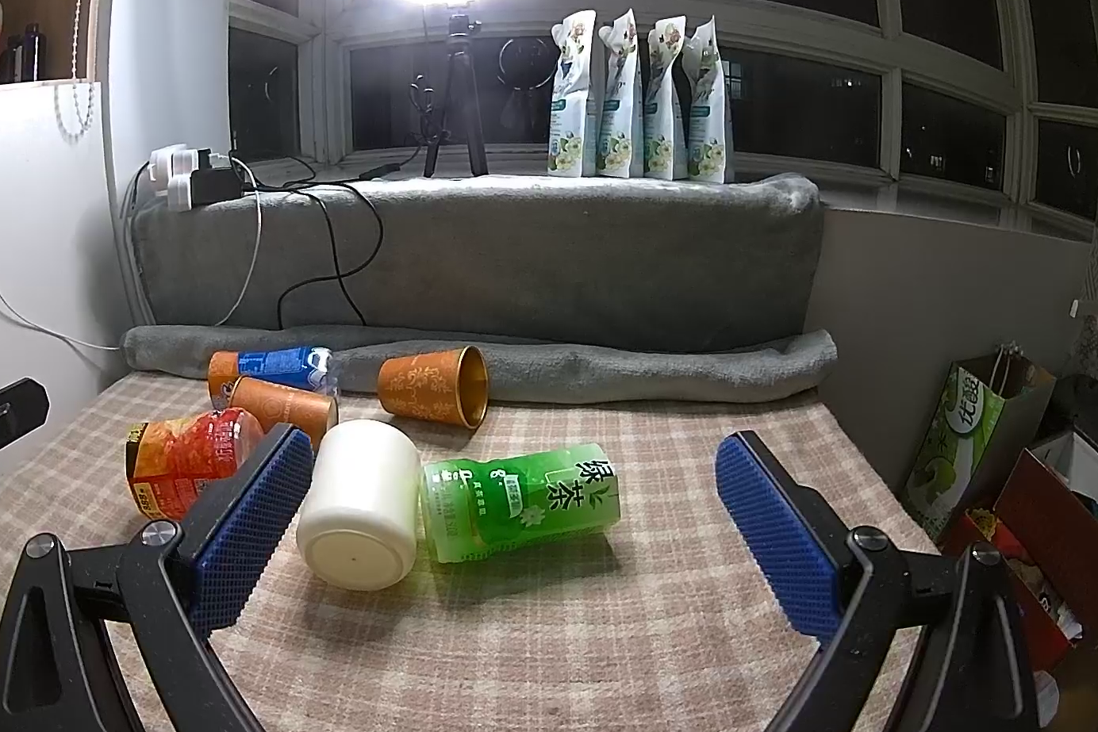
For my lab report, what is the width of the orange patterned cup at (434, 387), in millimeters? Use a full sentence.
The real width of the orange patterned cup at (434, 387) is roughly 61 millimeters.
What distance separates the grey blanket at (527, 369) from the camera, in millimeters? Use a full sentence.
Seen from the camera, the grey blanket at (527, 369) lies at a depth of 456 millimeters.
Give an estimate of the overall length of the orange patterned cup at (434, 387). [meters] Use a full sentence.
Based on the photo, the length of the orange patterned cup at (434, 387) is estimated at 0.099 meters.
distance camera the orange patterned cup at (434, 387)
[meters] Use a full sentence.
The estimated depth of the orange patterned cup at (434, 387) from the camera is 0.403 meters.
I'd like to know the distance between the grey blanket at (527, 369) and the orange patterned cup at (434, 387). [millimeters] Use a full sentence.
The Euclidean distance from the grey blanket at (527, 369) to the orange patterned cup at (434, 387) measures 96 millimeters.
